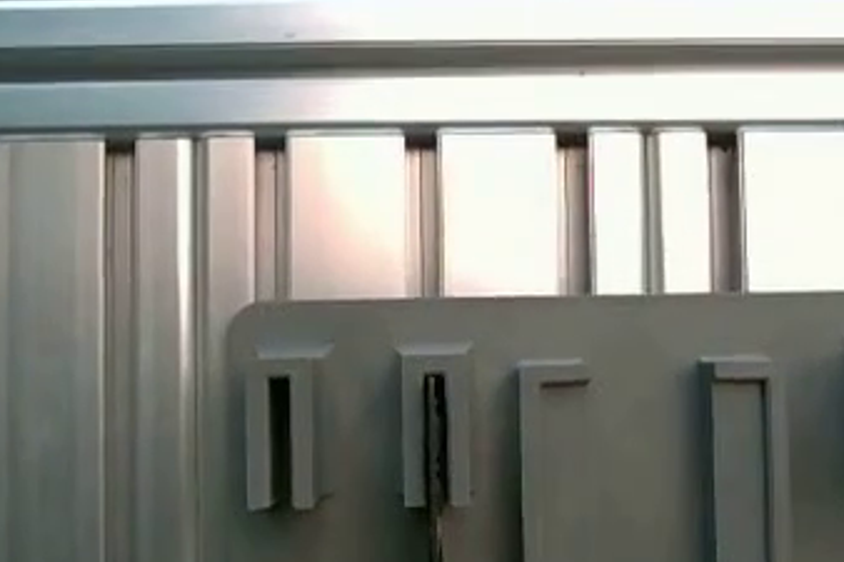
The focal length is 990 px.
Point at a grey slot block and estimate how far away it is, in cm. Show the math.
Position in the image: (745, 393)
Edges: (702, 480), (787, 477)
Size in pixels = √((787 - 702)² + (480 - 477)²) = 85 px
Physical size ≈ 2.0 cm
Depth = focal length · physical size / size in pixels = 990 · 2.0 / 85 = 23.3 cm
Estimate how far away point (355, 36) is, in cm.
25.9
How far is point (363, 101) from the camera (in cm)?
25.9
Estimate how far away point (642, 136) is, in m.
0.26
